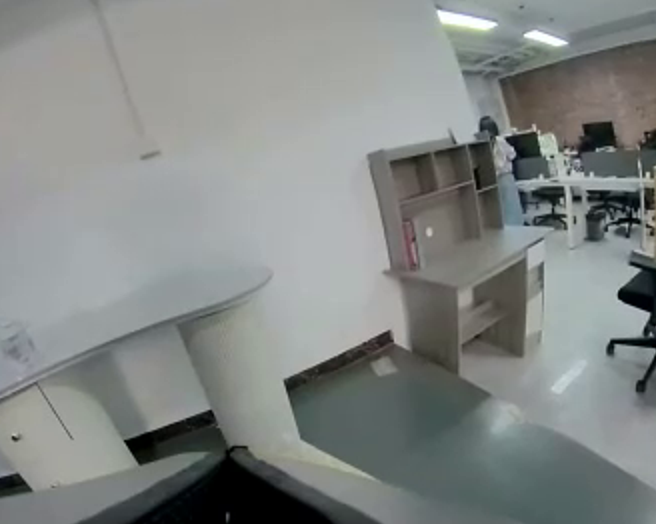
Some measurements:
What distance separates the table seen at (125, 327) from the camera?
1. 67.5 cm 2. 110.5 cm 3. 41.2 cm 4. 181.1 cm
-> 1
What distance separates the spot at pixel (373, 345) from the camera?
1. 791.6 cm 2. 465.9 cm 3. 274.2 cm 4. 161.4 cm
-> 4
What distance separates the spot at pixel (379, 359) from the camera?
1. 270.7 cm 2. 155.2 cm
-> 2
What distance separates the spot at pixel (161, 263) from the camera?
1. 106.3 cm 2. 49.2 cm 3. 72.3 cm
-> 1
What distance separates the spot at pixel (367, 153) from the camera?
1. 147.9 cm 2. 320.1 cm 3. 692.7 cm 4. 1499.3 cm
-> 1
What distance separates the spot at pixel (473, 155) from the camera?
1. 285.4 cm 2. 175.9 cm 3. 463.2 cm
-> 2
